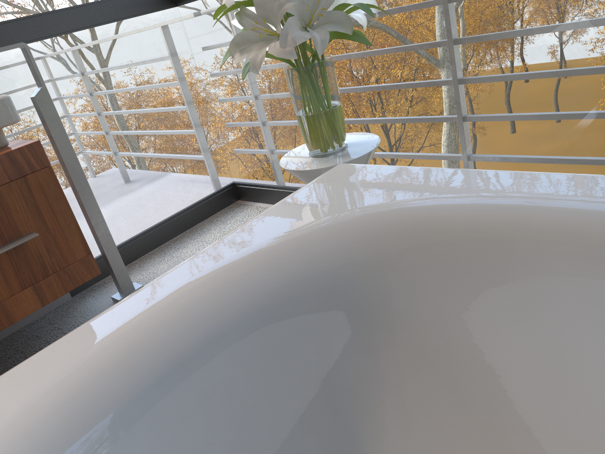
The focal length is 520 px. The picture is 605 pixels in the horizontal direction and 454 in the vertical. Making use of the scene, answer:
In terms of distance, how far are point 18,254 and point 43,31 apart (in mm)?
947

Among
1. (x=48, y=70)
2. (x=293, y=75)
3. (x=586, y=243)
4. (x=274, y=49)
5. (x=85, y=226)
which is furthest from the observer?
(x=48, y=70)

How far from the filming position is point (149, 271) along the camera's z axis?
227 cm

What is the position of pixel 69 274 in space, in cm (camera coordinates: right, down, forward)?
(-76, 17, 171)

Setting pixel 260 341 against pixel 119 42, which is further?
pixel 119 42

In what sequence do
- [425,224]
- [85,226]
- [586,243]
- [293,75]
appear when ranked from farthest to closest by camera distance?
1. [85,226]
2. [293,75]
3. [425,224]
4. [586,243]

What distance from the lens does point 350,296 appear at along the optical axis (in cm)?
98

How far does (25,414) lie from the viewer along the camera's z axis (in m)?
0.71

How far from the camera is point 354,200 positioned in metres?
1.10

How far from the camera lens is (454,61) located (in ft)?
16.6

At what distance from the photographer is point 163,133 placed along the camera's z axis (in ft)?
24.4

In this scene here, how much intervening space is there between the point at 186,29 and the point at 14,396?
4.69 m

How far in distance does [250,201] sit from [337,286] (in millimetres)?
1809

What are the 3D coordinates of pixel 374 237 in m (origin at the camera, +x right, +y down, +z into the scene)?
(0.14, 0.03, 1.00)

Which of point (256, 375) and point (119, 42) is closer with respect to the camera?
point (256, 375)

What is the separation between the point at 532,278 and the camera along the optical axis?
0.87 metres

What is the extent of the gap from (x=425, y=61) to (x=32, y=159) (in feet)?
113

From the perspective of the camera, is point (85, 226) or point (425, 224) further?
point (85, 226)

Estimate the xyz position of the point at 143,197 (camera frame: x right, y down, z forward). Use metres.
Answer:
(-2.25, -0.34, 7.42)

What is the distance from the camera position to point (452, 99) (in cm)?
1355

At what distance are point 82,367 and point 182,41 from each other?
4.68 metres

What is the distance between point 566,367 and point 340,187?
0.57m

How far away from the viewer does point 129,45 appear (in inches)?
185
